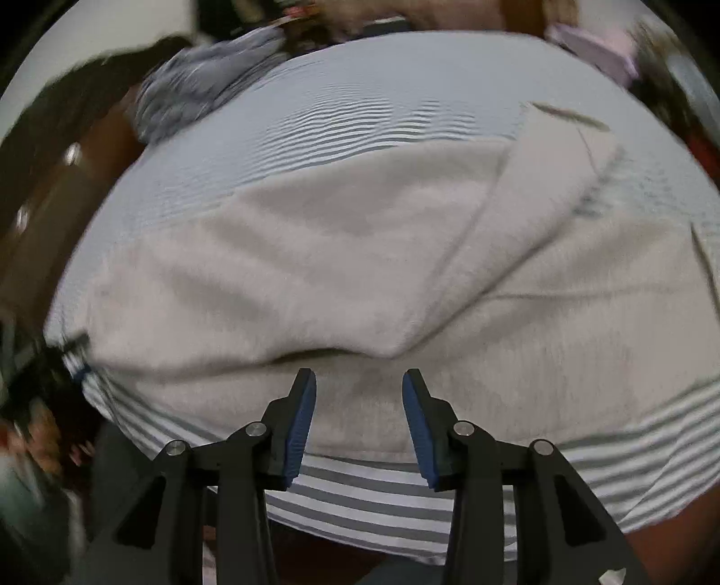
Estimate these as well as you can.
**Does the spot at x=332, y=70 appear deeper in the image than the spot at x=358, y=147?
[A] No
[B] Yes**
B

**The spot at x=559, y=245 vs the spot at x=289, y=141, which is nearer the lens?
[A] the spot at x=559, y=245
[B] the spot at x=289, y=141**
A

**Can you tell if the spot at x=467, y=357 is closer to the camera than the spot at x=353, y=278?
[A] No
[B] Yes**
B

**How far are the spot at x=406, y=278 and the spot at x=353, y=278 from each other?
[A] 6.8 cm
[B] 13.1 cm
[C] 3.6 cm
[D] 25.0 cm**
C

